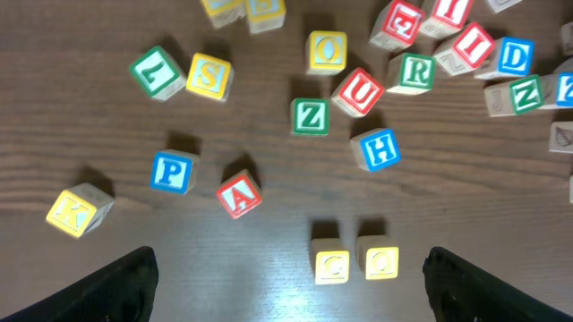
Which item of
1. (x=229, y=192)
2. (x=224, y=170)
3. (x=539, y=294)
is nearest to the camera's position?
(x=229, y=192)

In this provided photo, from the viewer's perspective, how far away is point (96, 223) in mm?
256

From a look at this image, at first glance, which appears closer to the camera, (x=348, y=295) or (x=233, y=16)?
(x=233, y=16)

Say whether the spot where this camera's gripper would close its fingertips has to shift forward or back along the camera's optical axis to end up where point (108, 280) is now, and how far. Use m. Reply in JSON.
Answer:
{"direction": "back", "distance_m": 0.021}

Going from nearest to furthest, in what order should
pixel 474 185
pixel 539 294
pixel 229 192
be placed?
pixel 229 192
pixel 474 185
pixel 539 294

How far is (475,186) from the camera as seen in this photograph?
0.296 meters

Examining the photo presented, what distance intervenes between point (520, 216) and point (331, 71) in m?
0.255

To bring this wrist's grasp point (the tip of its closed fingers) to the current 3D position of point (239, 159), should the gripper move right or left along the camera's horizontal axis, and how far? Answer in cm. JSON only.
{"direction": "left", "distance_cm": 4.5}

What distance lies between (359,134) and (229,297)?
0.204 metres

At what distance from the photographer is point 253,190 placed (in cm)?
24.6

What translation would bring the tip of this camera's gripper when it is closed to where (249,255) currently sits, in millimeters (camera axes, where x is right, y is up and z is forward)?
(-37, -58, 188)

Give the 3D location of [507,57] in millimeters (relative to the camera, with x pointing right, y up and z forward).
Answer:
(191, 91, 251)

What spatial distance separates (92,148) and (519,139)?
414 millimetres

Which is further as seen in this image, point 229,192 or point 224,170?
point 224,170

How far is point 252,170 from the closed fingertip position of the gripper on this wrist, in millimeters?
183

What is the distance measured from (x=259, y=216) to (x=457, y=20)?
246 mm

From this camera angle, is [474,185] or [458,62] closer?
[458,62]

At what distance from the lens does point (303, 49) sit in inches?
10.47

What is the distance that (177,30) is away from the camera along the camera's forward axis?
0.254 meters

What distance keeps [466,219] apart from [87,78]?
1.269ft

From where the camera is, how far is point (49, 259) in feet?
0.875

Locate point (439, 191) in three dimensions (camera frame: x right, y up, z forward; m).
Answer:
(0.152, -0.031, 0.293)

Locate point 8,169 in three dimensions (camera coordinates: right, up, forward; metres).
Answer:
(-0.248, -0.007, 0.255)

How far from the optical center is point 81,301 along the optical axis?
0.214 feet

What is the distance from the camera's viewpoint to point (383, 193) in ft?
0.944

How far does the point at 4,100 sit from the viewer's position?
0.249m

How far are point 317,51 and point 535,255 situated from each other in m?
0.318
